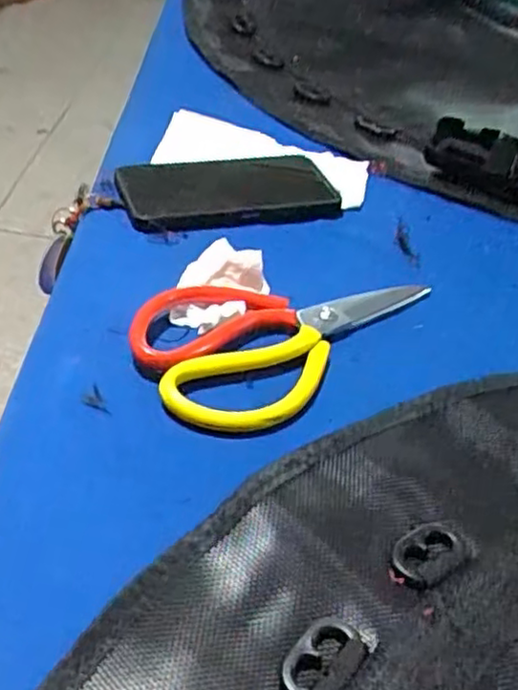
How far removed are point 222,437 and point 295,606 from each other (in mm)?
102

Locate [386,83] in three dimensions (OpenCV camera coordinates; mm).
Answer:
(158, -324, 915)

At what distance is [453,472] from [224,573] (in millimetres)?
136

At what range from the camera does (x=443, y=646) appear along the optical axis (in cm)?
28.8

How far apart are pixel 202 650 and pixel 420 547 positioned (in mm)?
116

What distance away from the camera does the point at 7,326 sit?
59.91 inches

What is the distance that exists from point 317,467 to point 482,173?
38.6 centimetres

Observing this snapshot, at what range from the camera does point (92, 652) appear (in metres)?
0.26

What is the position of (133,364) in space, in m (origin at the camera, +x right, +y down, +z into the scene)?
(-0.071, 0.011, 0.389)

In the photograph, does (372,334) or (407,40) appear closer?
(372,334)

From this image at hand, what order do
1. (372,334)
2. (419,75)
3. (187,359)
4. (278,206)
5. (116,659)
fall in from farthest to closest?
1. (419,75)
2. (278,206)
3. (372,334)
4. (187,359)
5. (116,659)

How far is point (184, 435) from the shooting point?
1.184 ft

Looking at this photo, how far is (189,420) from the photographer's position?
0.36 metres

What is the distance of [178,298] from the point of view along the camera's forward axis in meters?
0.43

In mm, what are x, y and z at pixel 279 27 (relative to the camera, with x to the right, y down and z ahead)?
(23, -373, 864)

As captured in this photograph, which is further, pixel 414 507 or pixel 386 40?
pixel 386 40

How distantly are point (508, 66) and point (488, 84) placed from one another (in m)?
0.04

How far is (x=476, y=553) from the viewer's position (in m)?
0.33

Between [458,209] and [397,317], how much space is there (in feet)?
0.57

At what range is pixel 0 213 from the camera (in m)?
1.80

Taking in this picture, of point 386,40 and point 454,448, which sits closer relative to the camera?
point 454,448

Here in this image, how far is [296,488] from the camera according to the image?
340 mm

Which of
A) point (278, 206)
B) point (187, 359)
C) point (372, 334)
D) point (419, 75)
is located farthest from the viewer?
point (419, 75)
